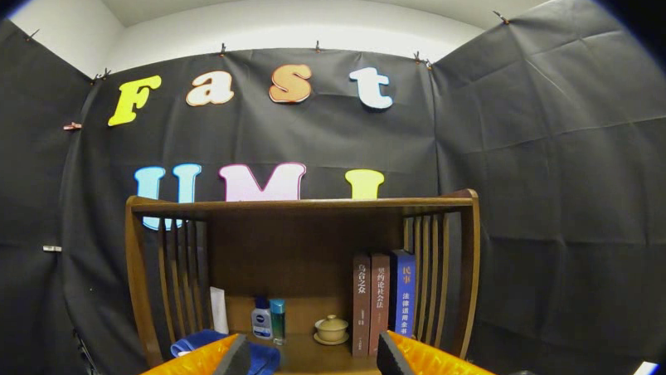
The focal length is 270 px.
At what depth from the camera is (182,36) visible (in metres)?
1.157

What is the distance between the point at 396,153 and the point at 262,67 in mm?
730

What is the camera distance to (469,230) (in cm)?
38.4

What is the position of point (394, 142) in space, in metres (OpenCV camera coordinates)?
(0.248, -0.214, 1.071)

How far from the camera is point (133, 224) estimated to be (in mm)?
335

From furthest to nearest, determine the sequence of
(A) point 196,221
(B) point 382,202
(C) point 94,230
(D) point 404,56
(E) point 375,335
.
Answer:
(D) point 404,56, (C) point 94,230, (A) point 196,221, (E) point 375,335, (B) point 382,202

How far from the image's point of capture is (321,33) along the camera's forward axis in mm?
1231

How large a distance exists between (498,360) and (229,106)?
1.588 meters

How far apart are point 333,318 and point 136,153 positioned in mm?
1088

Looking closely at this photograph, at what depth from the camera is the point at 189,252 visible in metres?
0.569

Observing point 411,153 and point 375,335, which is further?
point 411,153

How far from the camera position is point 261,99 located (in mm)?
1049

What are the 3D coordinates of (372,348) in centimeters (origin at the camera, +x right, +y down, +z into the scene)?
(9.5, 39.8, 49.3)

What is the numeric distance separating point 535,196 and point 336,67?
1002 millimetres

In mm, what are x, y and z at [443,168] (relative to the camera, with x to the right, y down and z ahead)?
(464, -106, 1081)

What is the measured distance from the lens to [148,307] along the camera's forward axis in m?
0.317

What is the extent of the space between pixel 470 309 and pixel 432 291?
0.516 ft

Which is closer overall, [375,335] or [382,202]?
[382,202]

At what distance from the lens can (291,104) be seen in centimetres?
105.9

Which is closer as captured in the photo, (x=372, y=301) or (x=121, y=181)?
(x=372, y=301)

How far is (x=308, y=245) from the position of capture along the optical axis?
2.288 feet

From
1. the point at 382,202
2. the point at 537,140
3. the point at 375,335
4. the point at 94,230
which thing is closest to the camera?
the point at 382,202

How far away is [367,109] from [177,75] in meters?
0.921
